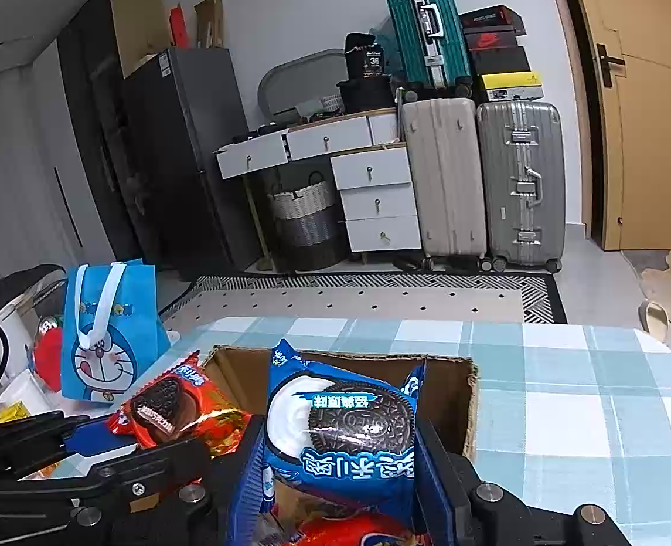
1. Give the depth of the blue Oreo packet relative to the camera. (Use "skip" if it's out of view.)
about 10 cm
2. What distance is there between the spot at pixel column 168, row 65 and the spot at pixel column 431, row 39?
about 176 cm
